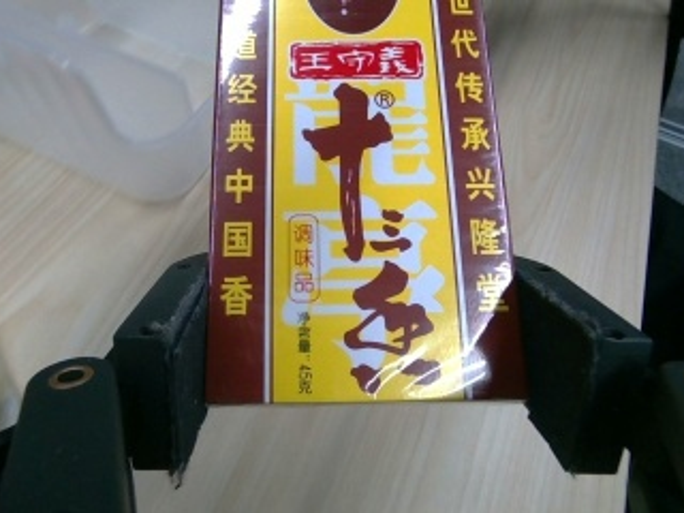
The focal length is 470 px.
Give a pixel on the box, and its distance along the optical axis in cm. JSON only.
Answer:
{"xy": [360, 201], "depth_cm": 8.2}

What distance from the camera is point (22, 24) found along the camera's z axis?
0.823ft

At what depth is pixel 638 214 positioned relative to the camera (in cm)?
27.1

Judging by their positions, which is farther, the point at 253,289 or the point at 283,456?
the point at 283,456

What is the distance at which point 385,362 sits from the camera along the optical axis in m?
0.076

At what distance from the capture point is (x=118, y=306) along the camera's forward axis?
7.90 inches

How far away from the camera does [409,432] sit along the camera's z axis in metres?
0.191

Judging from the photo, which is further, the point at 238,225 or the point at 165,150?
the point at 165,150

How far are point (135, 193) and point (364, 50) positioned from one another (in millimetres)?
166

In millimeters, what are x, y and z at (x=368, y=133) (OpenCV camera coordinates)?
(5, -23, 86)

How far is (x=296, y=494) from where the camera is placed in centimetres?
17.4

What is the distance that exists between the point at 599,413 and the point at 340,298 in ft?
0.133

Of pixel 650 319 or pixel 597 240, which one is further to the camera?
pixel 650 319

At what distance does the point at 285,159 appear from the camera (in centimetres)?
8.3

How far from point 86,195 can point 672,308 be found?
1.218 feet

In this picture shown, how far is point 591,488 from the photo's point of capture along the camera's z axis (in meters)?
0.190

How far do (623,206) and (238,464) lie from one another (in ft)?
0.811

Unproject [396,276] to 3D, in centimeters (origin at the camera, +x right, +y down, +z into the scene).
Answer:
(0.9, 0.3, 7.9)
